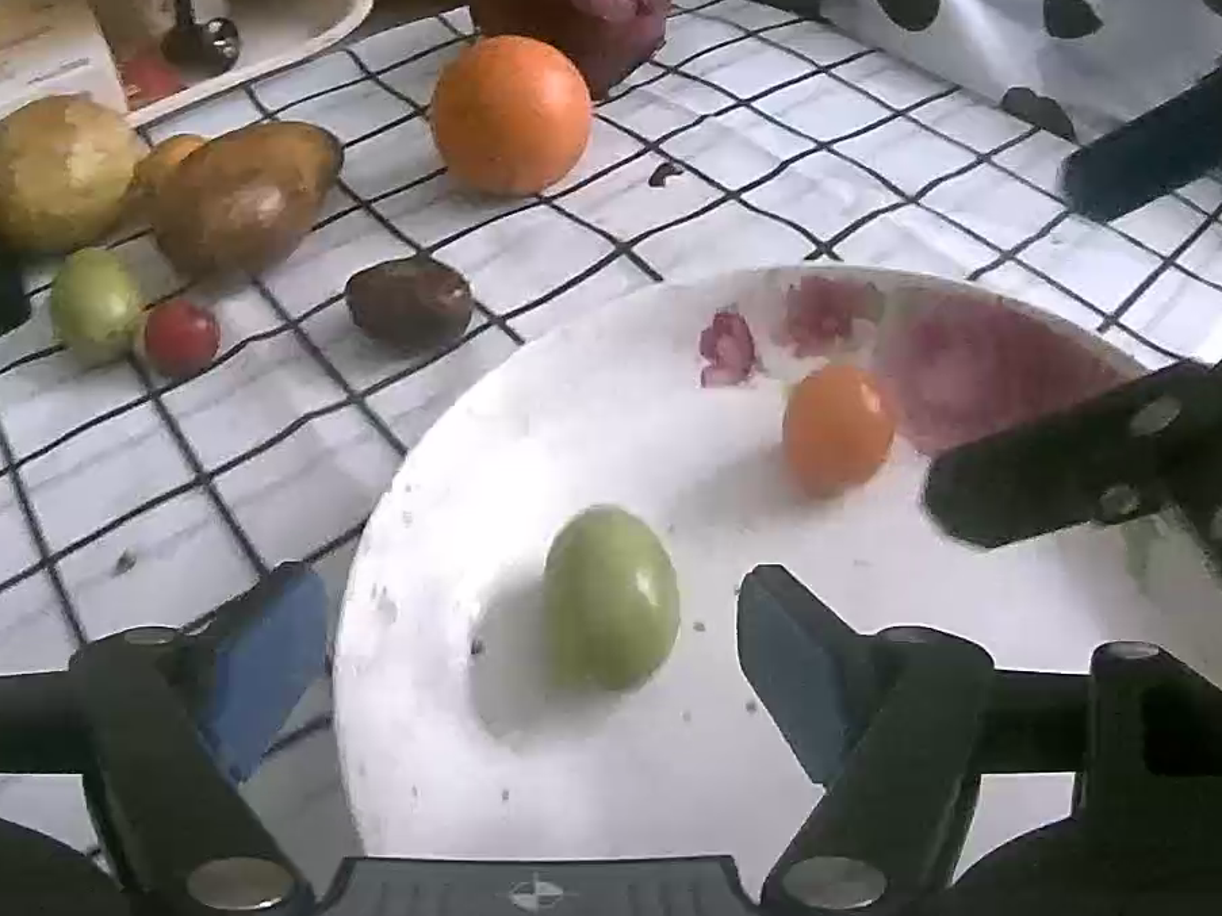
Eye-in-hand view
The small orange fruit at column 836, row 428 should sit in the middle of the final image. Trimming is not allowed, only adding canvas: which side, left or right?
right
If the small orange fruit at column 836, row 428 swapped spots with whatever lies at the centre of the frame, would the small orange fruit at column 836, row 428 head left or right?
left
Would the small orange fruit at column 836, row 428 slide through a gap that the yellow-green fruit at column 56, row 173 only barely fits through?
yes
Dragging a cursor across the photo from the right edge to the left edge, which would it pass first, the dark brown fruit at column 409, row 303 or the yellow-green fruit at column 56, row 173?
the dark brown fruit
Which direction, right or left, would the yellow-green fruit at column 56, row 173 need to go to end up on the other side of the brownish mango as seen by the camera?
right
